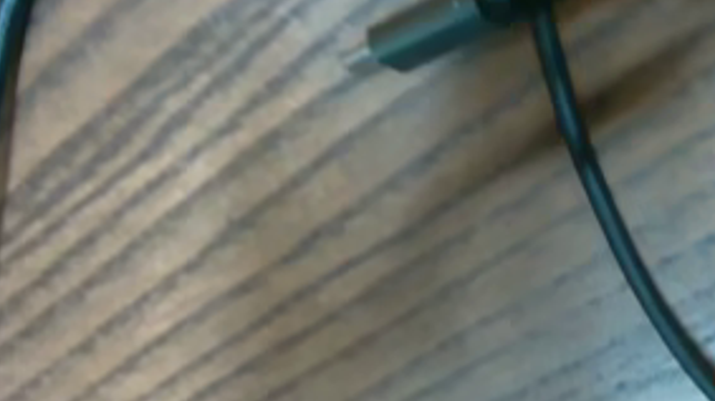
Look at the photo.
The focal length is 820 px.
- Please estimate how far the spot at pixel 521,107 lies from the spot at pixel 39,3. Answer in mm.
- The distance is about 88 mm.
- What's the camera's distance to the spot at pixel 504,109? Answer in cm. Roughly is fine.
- It's 14 cm away.
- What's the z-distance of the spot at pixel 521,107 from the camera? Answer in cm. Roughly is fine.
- Approximately 14 cm.
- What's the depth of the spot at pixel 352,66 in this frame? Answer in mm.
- 148 mm.
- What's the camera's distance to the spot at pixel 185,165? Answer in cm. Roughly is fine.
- About 16 cm.
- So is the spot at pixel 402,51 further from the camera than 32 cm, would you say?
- no
